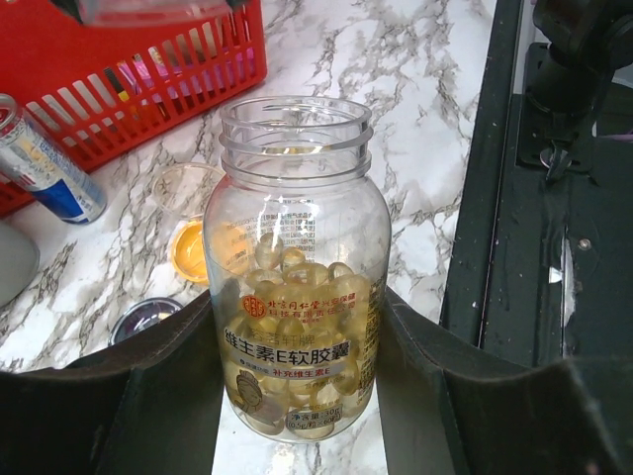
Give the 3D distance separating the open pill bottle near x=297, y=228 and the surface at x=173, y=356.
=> I get 3.9 cm.
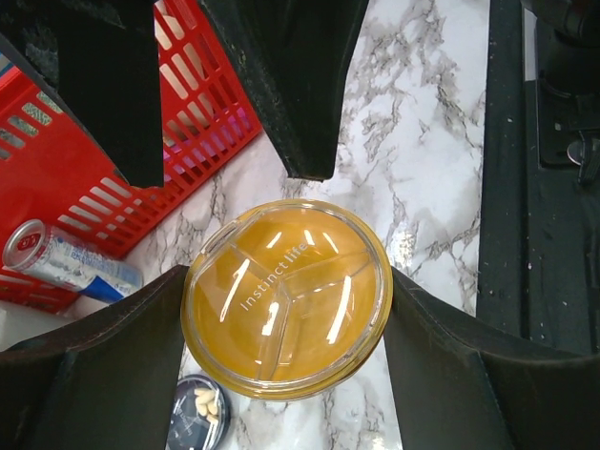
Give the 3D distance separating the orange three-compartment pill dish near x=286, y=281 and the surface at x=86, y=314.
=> I get 43.8 cm.
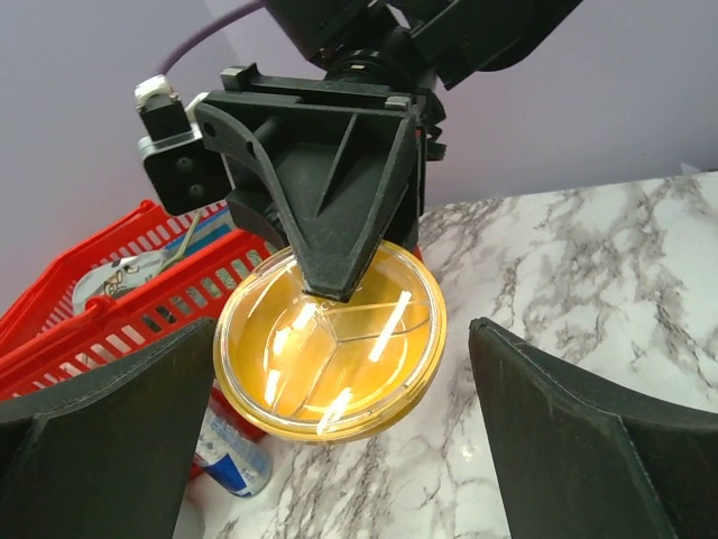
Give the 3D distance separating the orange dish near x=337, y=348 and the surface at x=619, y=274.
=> I get 42.9 cm.
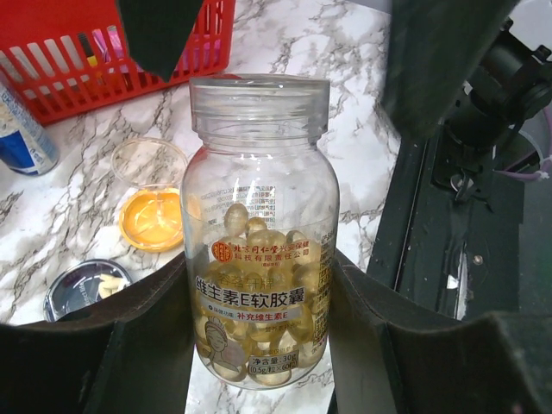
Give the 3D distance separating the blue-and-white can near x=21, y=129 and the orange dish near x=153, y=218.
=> I get 15.0 cm.
